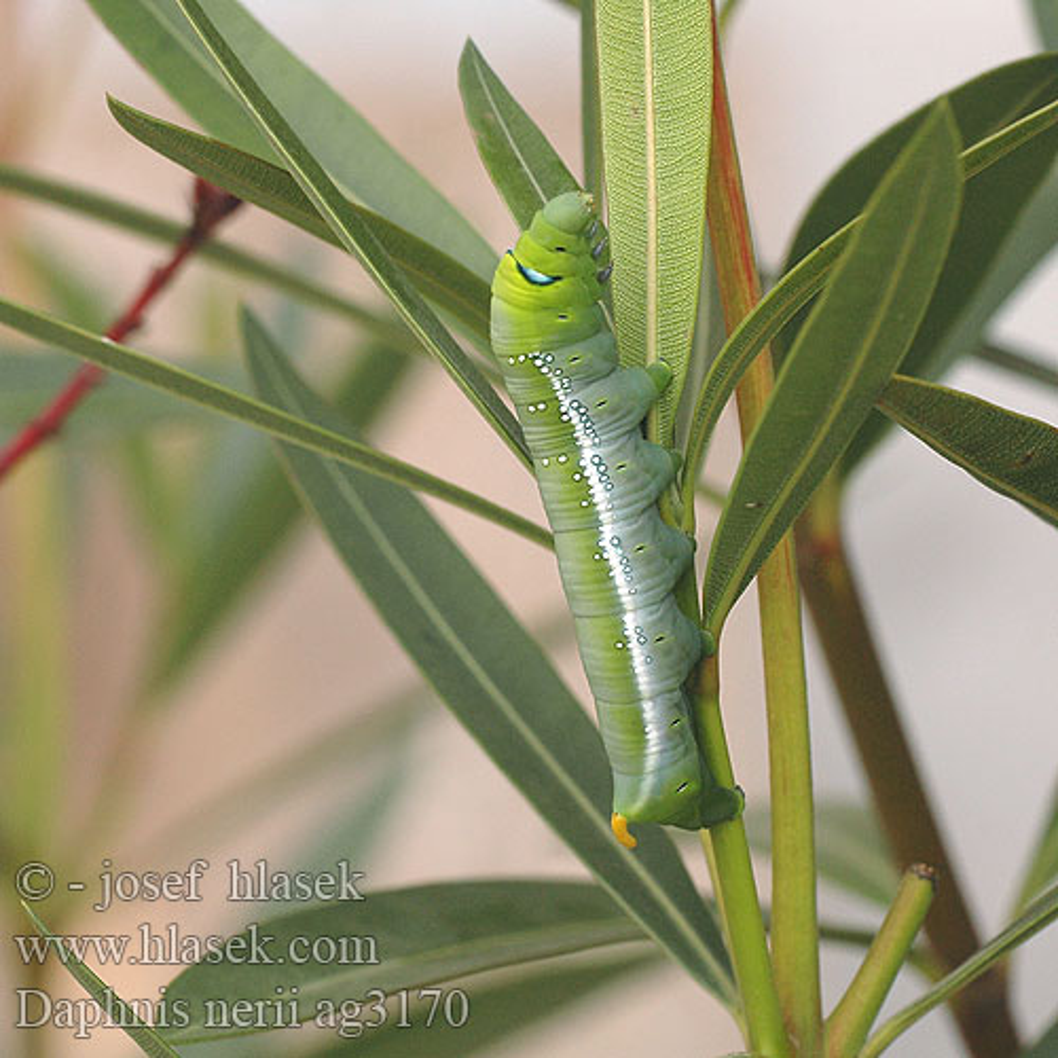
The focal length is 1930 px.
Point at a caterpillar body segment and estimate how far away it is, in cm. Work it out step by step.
Position in the image: (606, 511)
Edge pixels: (542, 212), (676, 822)
Span in the image = sqrt((676 - 542)**2 + (822 - 212)**2) = 625 px
True span ~ 6.5 cm
Depth = focal length * true span / span in the image = 1930 * 6.5 / 625 = 20.1 cm
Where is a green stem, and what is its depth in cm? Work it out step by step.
Position in the image: (777, 625)
Edge pixels: (718, 49), (811, 1048)
Span in the image = sqrt((811 - 718)**2 + (1048 - 49)**2) = 1003 px
True span ~ 10.7 cm
Depth = focal length * true span / span in the image = 1930 * 10.7 / 1003 = 20.6 cm
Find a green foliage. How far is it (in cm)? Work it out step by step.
Position in the image: (489, 678)
Edge pixels: (248, 335), (724, 995)
Span in the image = sqrt((724 - 248)**2 + (995 - 335)**2) = 814 px
True span ~ 10.9 cm
Depth = focal length * true span / span in the image = 1930 * 10.9 / 814 = 25.8 cm
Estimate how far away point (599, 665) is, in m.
0.206
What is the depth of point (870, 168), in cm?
24.5
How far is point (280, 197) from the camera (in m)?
0.210
